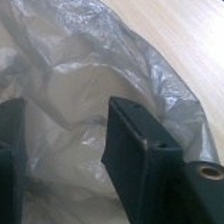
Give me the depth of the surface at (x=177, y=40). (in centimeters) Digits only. 32.8
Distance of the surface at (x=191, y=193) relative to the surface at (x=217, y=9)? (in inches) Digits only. 12.8
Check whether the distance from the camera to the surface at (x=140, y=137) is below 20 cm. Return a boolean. True
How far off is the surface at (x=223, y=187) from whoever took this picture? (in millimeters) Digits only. 73
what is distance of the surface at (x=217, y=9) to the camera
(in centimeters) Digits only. 35.5
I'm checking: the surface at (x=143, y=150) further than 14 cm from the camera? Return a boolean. False
